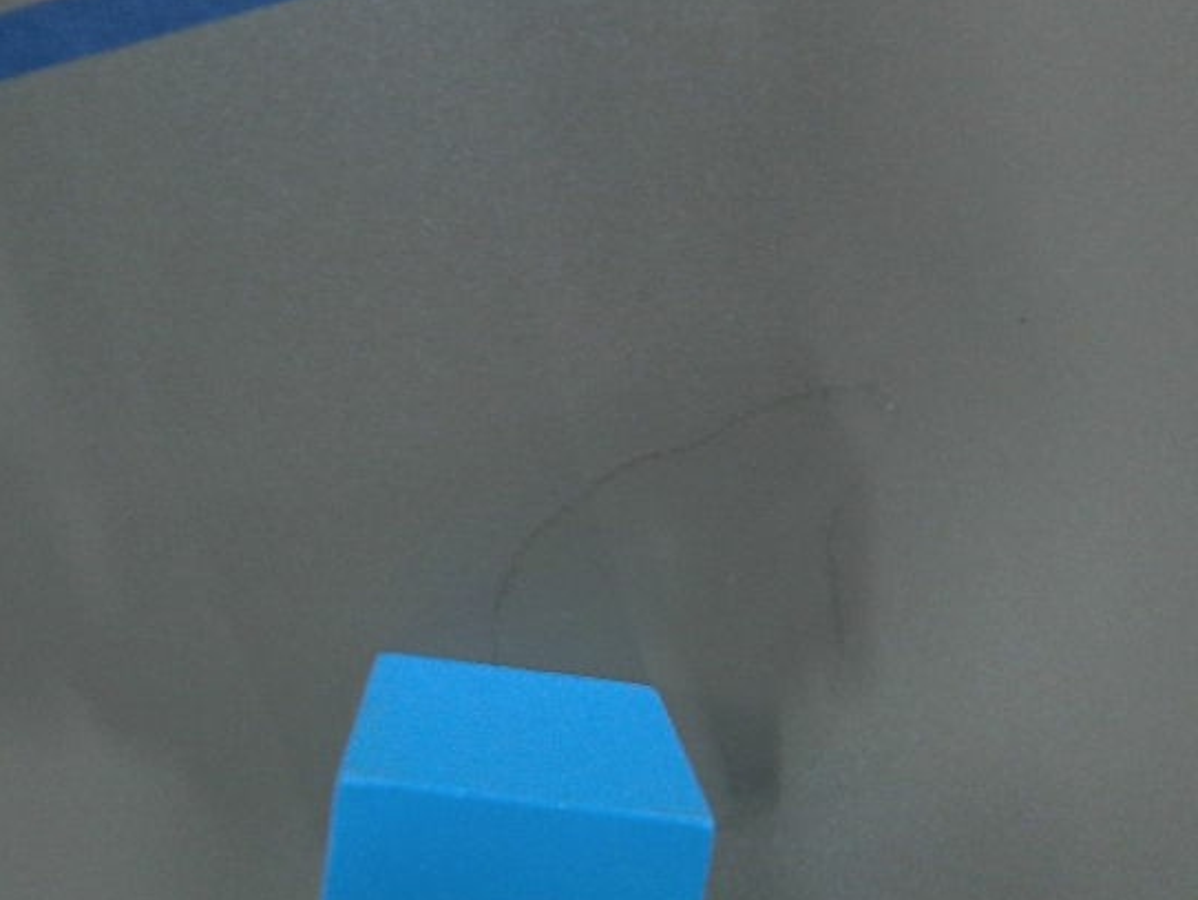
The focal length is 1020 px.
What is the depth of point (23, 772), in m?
0.18
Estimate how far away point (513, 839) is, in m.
0.13
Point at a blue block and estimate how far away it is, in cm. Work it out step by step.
Location: (522, 834)
Endpoints: (335, 813), (708, 860)
Apparent size = sqrt((708 - 335)^2 + (860 - 813)^2) = 376 px
True size ≈ 4.8 cm
Depth = focal length * true size / apparent size = 1020 * 4.8 / 376 = 13.0 cm
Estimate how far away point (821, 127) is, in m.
0.17
